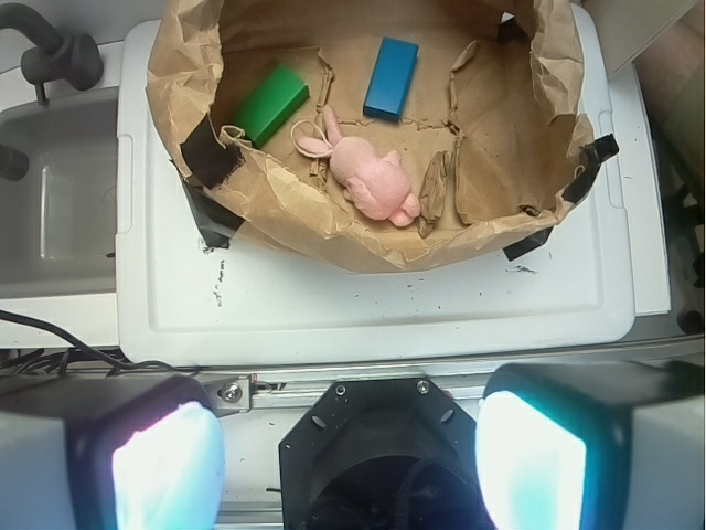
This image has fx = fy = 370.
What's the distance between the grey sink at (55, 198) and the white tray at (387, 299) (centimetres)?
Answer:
29.9 centimetres
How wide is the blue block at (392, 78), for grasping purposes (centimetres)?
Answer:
3.0 centimetres
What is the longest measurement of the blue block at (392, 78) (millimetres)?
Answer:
65 millimetres
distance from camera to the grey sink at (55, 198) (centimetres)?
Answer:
30.2 centimetres
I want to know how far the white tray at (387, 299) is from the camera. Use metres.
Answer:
0.284 metres
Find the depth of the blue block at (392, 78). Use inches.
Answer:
11.0 inches
